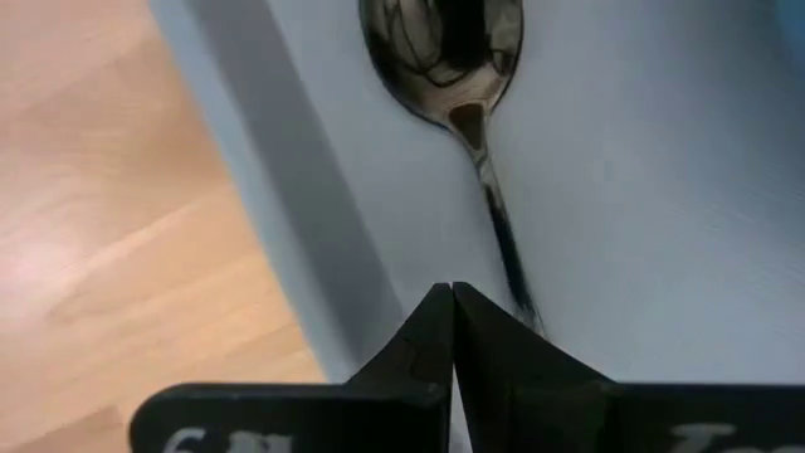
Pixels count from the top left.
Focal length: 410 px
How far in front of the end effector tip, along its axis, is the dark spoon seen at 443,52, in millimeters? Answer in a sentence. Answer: Moving straight along its axis, the tool tip reaches the level of the dark spoon seen at 443,52 after 30 millimeters.
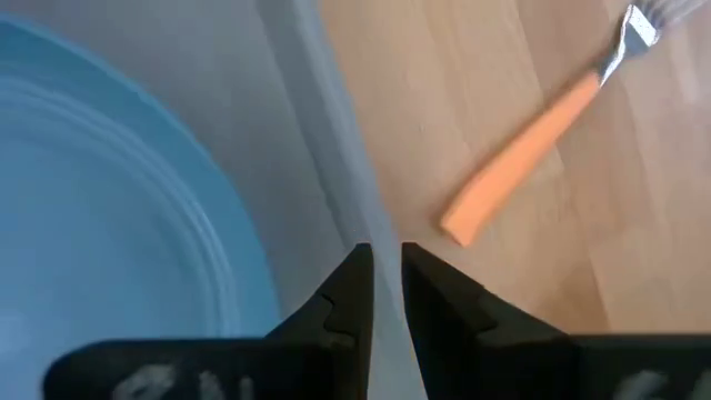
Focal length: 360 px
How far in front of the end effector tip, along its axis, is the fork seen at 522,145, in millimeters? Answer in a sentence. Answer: Moving straight along its axis, the tool tip reaches the level of the fork seen at 522,145 after 90 millimeters.
